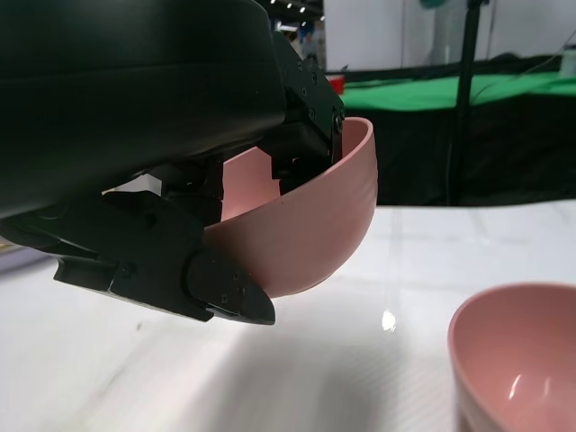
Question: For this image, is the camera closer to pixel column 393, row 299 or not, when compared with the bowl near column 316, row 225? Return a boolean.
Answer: false

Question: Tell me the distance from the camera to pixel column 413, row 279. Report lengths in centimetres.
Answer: 31.4

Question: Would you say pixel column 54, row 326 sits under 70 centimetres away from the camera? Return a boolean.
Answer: true

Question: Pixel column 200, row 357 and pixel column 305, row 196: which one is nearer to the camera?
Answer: pixel column 305, row 196

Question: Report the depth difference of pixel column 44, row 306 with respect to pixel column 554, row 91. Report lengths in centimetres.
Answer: -33.0

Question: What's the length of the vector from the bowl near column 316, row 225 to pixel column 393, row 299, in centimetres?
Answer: 19.2

